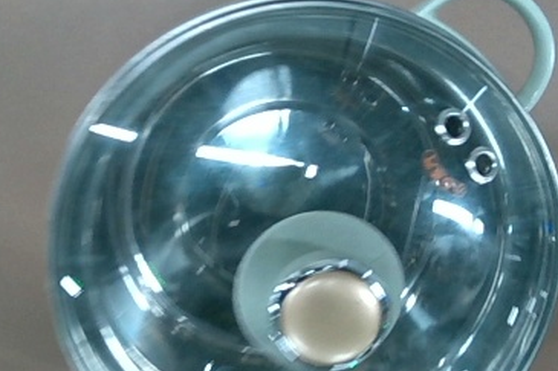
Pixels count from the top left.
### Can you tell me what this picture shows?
It shows a pot with a clear glass lid and a pale green handle, seen from above on a brownish surface.

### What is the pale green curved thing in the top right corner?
A handle

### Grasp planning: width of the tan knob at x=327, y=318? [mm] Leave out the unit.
36

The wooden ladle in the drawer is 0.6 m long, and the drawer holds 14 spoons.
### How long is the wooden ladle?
0.6 m

